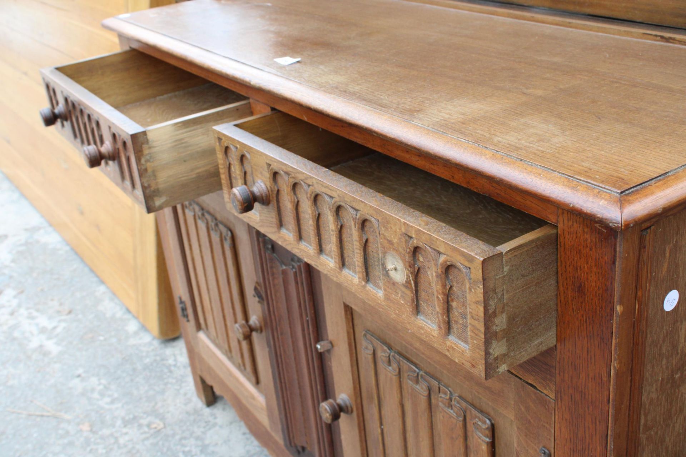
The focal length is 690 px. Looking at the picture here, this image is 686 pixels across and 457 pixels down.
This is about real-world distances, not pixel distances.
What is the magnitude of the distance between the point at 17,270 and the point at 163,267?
2.92 feet

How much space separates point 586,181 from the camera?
1.79ft

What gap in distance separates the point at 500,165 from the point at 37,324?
2.06 m

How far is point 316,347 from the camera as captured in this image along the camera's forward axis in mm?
1126

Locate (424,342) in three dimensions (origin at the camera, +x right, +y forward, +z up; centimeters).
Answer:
(10, 84, -14)

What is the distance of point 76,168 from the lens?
2410 millimetres

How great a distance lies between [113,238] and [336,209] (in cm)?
171

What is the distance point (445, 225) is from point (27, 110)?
8.29 ft

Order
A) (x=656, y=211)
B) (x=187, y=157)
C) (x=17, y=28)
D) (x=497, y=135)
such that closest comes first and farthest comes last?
(x=656, y=211), (x=497, y=135), (x=187, y=157), (x=17, y=28)

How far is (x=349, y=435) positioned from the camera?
115 cm

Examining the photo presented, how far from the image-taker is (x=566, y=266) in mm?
602

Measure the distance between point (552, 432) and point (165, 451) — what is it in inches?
49.6

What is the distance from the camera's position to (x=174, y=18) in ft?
4.44

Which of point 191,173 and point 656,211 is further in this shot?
point 191,173

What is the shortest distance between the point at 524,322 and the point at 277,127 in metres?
0.48

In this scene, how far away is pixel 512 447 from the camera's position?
0.79 metres

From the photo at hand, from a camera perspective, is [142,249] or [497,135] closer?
[497,135]

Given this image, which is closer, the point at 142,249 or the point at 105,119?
the point at 105,119

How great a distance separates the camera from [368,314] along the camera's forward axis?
3.08ft

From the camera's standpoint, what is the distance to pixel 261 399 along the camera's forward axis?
4.90 ft

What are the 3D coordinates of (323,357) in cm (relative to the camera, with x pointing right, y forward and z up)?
(-3, 116, -22)

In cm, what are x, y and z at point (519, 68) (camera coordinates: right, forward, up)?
(22, 84, 20)

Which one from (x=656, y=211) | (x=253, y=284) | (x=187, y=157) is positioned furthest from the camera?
(x=253, y=284)
